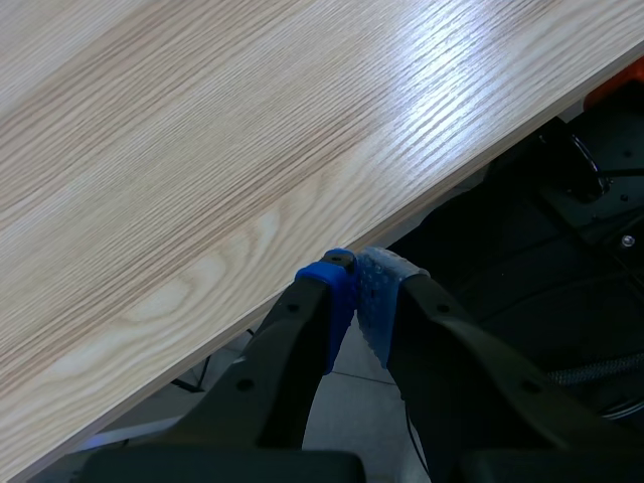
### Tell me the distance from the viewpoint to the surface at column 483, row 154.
15.9 cm

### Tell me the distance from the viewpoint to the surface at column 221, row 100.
20.1 cm

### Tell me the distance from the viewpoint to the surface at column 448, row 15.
17.8 cm

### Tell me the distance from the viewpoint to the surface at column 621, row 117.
33.9 cm

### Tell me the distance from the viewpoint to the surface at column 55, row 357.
18.9 cm

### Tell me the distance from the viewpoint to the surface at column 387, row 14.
18.7 cm

